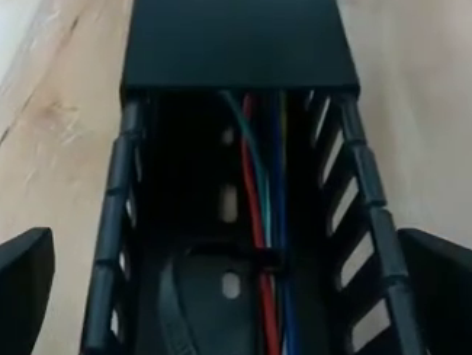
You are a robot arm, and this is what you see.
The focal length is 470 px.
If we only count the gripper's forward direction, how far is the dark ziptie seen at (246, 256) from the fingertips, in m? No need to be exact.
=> around 0.01m
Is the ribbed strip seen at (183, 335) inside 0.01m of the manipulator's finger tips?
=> no
